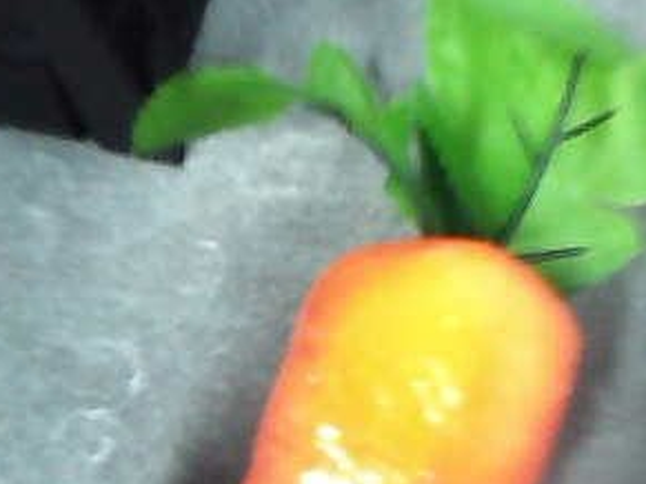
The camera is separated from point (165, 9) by 175 mm.
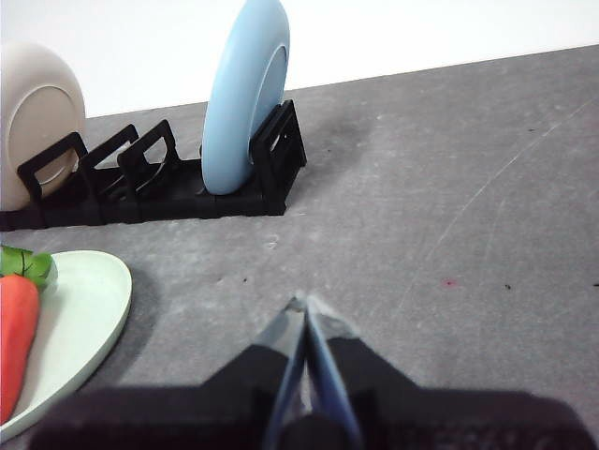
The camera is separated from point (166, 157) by 522 mm.
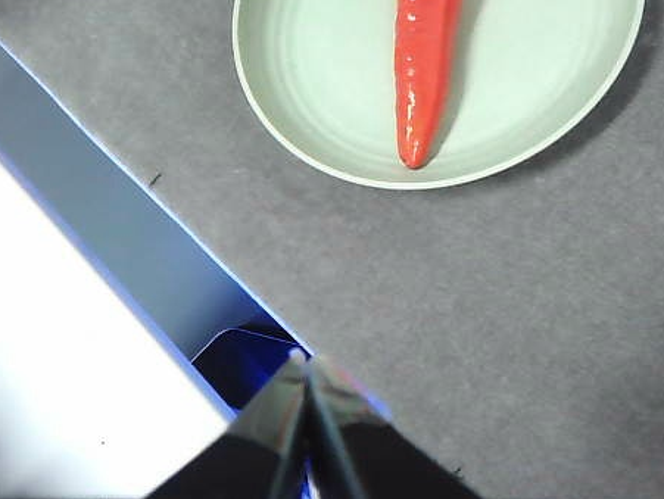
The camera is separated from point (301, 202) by 341 mm.
